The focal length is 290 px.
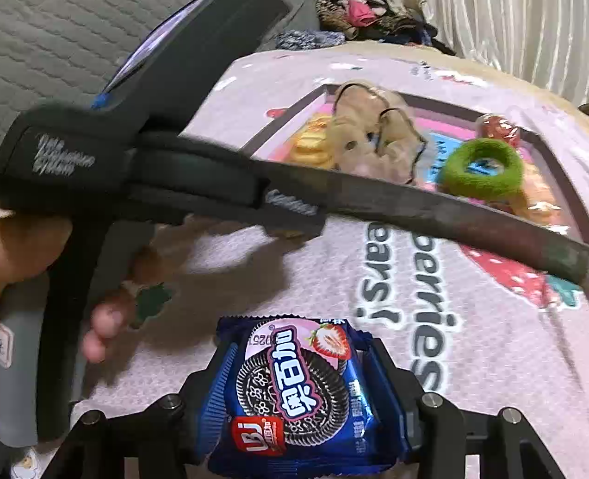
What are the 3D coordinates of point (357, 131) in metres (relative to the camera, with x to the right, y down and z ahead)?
(0.048, -0.084, 0.206)

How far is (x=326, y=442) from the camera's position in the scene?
0.233 ft

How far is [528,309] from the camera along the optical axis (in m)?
0.122

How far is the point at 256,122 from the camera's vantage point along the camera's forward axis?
326mm

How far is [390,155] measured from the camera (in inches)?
7.80

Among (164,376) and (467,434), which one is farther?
(164,376)

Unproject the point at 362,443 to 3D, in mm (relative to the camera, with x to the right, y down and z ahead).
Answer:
(21, 62, 69)

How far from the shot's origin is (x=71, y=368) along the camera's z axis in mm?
79

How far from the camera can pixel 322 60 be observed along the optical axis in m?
0.599

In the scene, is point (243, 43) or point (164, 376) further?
point (164, 376)

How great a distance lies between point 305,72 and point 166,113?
522mm

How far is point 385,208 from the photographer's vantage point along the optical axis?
0.179m

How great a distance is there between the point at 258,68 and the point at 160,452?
67.8 centimetres

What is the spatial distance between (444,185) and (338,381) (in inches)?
6.83

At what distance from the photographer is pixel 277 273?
0.160 meters

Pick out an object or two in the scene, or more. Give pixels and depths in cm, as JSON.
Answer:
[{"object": "cookie packet", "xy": [293, 395], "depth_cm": 8.3}]

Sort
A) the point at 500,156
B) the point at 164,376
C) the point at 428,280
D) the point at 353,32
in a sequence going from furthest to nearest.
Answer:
the point at 353,32 > the point at 500,156 > the point at 428,280 > the point at 164,376

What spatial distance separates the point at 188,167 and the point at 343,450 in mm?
93
